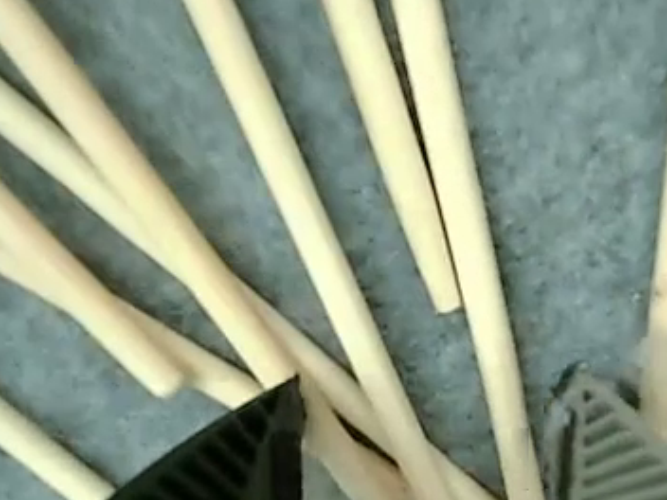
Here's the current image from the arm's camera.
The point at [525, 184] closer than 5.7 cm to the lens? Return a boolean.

False

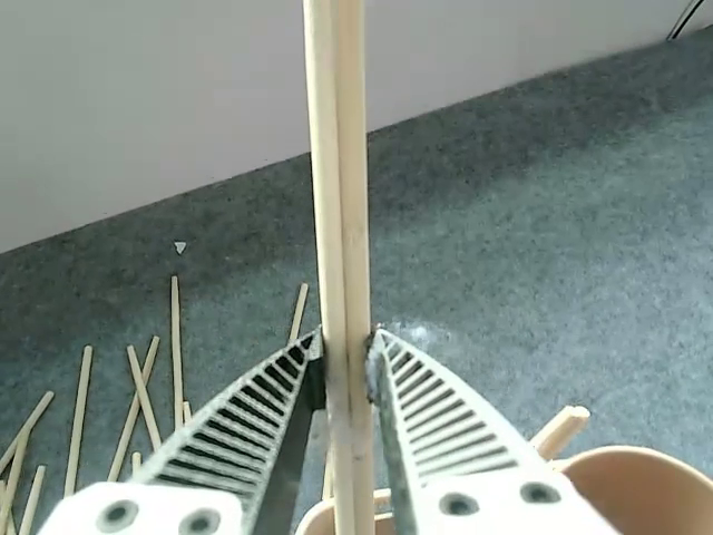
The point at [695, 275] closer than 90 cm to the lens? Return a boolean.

True

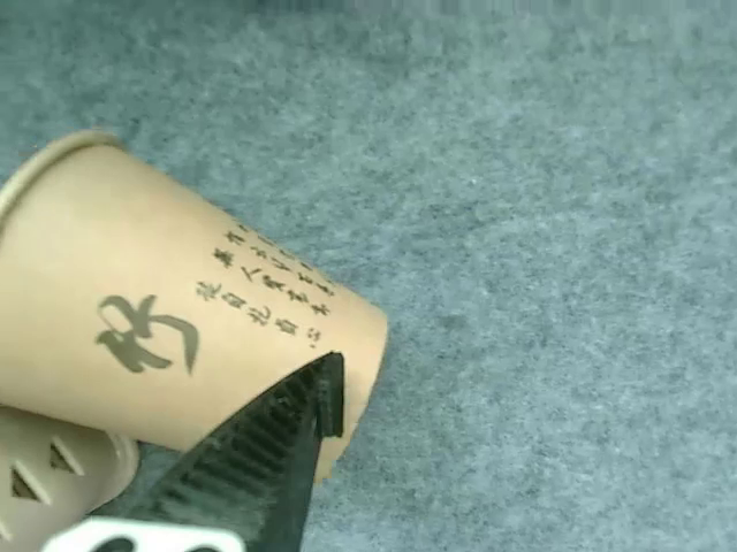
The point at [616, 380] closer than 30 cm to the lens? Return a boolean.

True

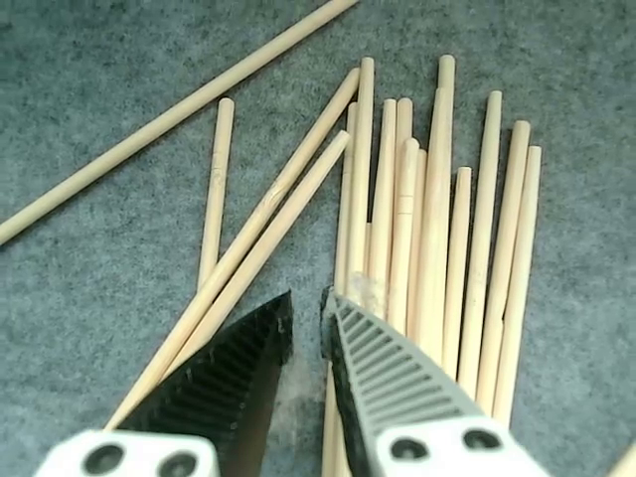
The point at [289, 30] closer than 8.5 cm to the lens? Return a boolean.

False

